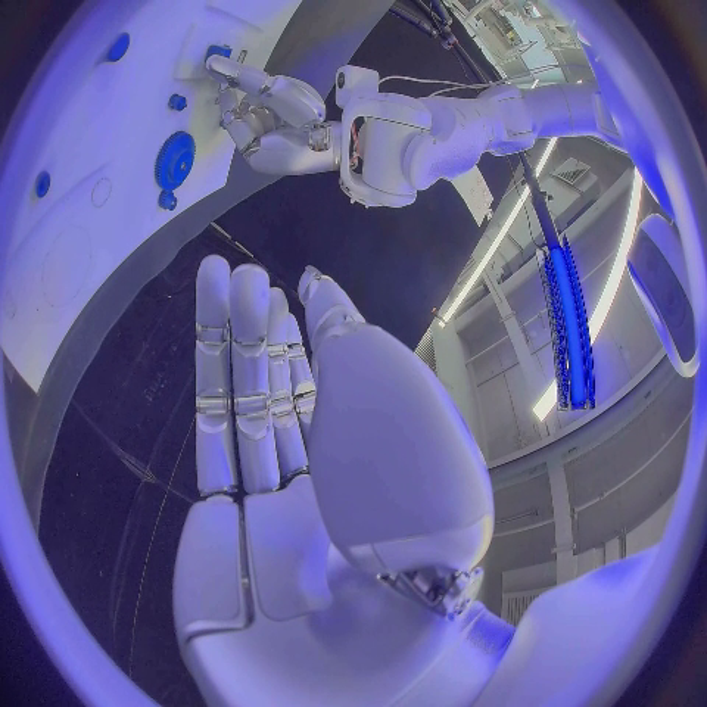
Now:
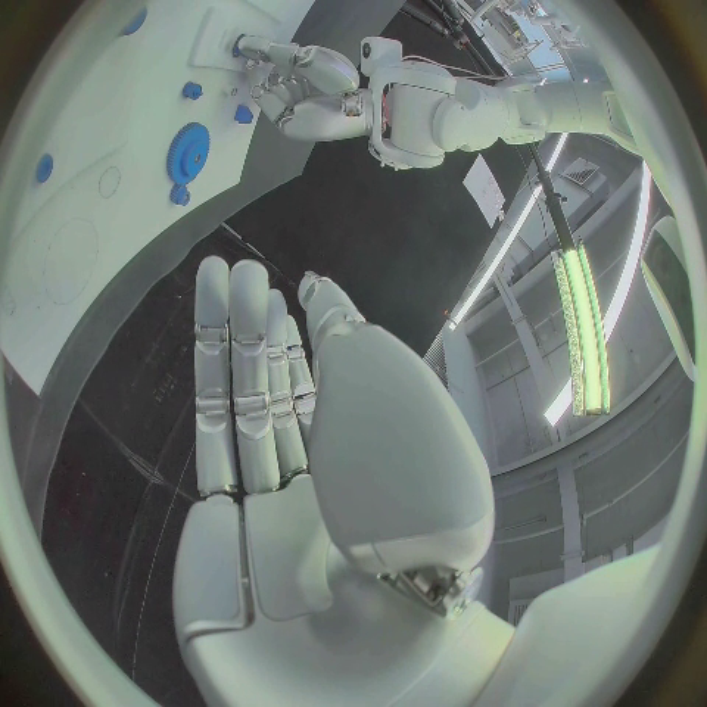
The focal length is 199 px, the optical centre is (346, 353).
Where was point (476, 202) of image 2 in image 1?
[464, 201]
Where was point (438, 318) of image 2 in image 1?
[426, 315]
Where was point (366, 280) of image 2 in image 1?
[354, 278]
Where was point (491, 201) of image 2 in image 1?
[479, 199]
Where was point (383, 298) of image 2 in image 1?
[371, 296]
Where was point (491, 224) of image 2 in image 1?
[479, 223]
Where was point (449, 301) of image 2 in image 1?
[438, 298]
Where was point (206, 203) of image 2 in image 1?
[194, 206]
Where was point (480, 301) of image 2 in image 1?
[470, 298]
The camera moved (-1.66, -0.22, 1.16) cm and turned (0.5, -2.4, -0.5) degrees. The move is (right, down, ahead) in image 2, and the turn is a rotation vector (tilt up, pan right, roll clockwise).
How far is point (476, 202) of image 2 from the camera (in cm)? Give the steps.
Same point in image 1: (464, 201)
Lens distortion: too large to triangulate
Depth ≈ 88.4 cm
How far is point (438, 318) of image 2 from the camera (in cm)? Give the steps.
Same point in image 1: (426, 315)
Lens distortion: small
Without the rotation = (426, 315) rotated by (-0.5, 2.4, 0.5) degrees = (436, 317)
Parallax in x = 436 - 438 = -2 px, too small to triangulate
Depth ≈ 116.3 cm
